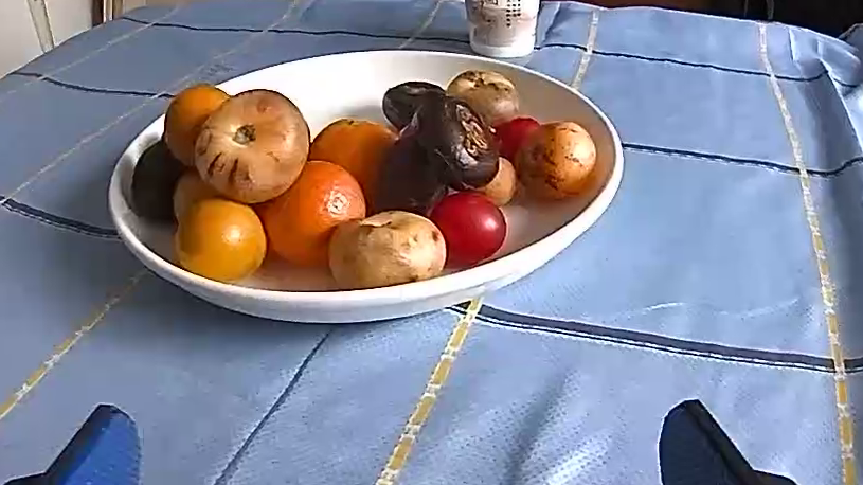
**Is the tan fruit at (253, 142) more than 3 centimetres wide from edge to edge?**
Yep.

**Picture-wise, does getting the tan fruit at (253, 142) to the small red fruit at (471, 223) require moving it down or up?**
Down.

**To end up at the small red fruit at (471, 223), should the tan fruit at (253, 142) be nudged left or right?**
Right.

